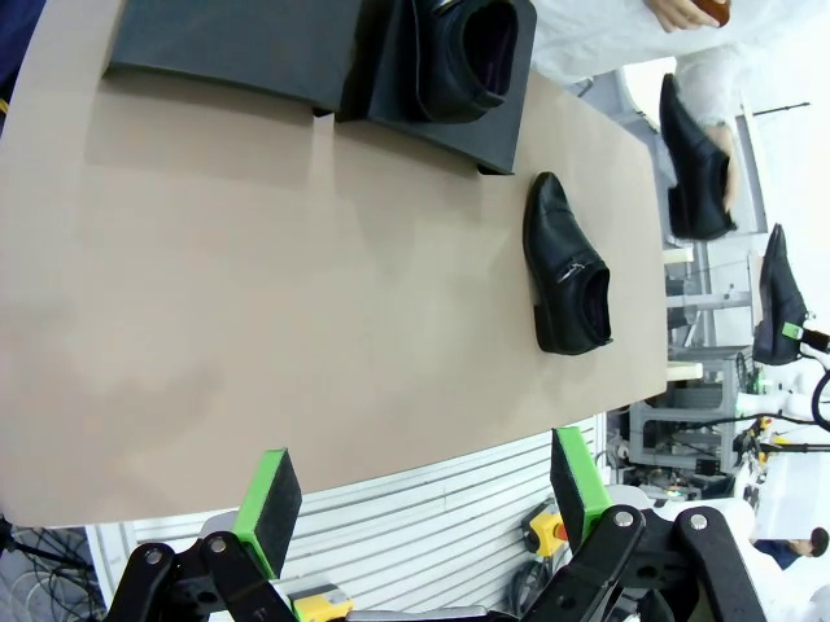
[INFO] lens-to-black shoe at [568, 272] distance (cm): 61.7
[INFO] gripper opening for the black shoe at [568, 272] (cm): 10.2
